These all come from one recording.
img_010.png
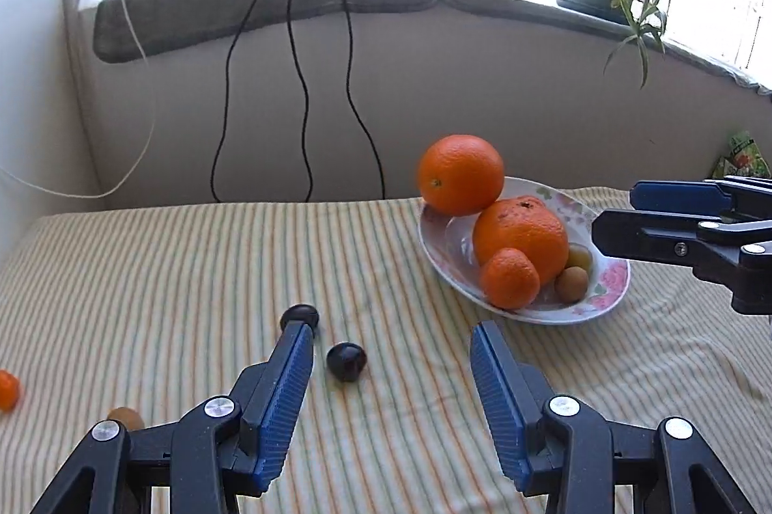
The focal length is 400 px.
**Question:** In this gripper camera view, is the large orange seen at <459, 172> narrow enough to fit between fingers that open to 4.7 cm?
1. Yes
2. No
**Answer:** 2. No

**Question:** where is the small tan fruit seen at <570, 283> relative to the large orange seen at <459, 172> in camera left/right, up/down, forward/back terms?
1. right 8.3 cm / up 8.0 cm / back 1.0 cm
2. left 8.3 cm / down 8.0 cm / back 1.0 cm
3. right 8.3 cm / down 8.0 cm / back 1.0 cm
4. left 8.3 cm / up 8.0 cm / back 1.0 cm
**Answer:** 3. right 8.3 cm / down 8.0 cm / back 1.0 cm

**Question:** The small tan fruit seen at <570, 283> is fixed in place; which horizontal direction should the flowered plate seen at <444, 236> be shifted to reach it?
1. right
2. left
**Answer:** 1. right

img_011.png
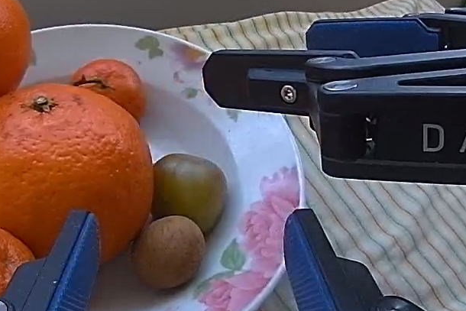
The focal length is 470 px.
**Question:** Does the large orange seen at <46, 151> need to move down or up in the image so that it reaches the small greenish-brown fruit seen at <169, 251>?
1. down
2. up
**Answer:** 1. down

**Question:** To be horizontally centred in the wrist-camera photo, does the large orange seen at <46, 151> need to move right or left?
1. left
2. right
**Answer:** 2. right

